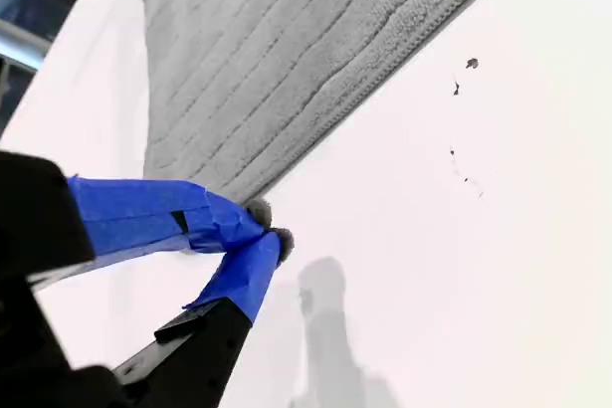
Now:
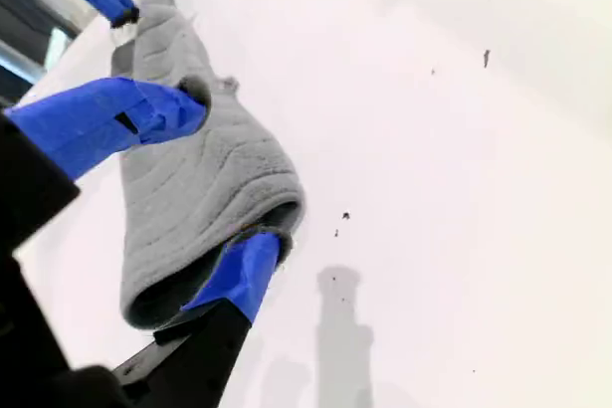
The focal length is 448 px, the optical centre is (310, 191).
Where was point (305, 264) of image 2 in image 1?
[399, 118]
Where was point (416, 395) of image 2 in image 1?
[578, 289]
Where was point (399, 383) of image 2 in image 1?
[549, 272]
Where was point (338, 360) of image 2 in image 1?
[452, 240]
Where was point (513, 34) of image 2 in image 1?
out of view
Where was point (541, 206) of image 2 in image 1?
out of view
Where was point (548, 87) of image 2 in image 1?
out of view
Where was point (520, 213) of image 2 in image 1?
out of view
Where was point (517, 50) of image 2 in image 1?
out of view
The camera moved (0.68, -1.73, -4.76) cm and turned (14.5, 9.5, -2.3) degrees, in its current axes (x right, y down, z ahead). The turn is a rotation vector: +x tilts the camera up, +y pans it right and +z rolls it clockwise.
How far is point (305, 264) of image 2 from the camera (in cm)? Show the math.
In image 1: (399, 118)
Lens distortion: small
With the camera's turn undone = (399, 118) rotated by (-14.5, -9.5, 2.3) degrees = (323, 235)
Parallax in y = 235 − 264 = -29 px
Pixels from centre = 235 − 191 = 44 px
Depth = (focal length × move down − pixels from centre × move ahead) ÷ parallax = (448 × (-1.73) − 44 × (-4.76)) ÷ (-29) = (-775.04 − (-209.44)) ÷ (-29) = -565.6 ÷ (-29) = 19.5 cm
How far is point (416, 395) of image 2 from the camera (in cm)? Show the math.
In image 1: (578, 289)
Lens distortion: small
With the camera's turn undone = (578, 289) rotated by (-14.5, -9.5, 2.3) degrees = (498, 413)
Parallax in x = 498 − 416 = 82 px
Pixels from centre = 498 − 310 = 188 px
Depth = (focal length × move right − pixels from centre × move ahead) ÷ parallax = (448 × 0.68 − 188 × (-4.76)) ÷ 82 = (304.64 − (-894.88)) ÷ 82 = 1199.52 ÷ 82 = 14.6 cm
